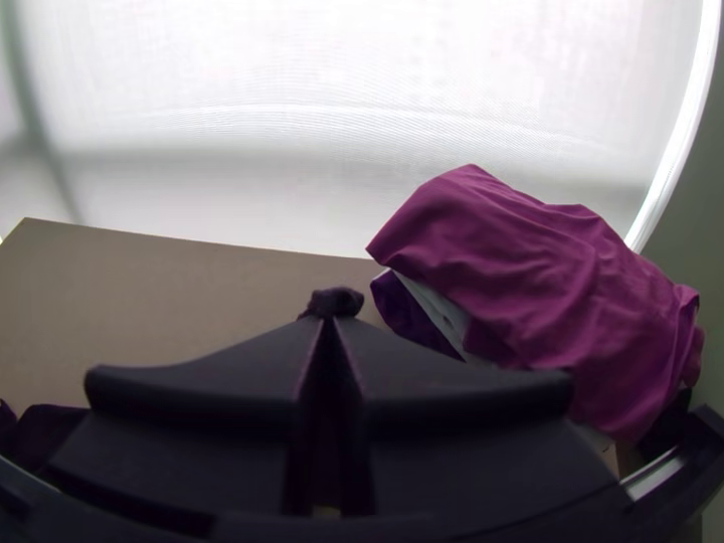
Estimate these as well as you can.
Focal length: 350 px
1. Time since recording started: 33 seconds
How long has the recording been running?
33 seconds
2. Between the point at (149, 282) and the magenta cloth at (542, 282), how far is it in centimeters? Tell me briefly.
Around 53.2 cm, point to point.
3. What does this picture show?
A dark gripper is in front of a flat beige surface with bunched fabric on its right side, and a bright, pale, translucent screen is behind it.
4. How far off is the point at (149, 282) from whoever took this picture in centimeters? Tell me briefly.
Roughly 47.7 cm from the viewpoint.
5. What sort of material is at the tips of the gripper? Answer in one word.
Fabric
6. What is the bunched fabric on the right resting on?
It is resting on the flat beige surface.
